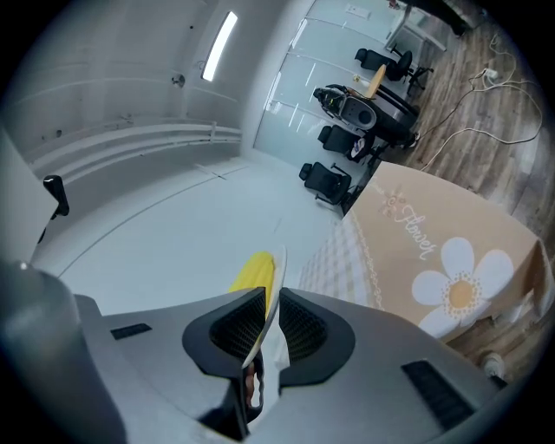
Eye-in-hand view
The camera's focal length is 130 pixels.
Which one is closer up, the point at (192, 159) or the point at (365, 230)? The point at (365, 230)
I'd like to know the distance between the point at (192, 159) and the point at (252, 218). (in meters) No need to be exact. 1.7m
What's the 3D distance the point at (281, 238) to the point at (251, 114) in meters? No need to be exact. 2.8m
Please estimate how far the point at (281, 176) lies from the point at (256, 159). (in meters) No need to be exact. 0.7m
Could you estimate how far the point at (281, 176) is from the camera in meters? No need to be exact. 2.6m
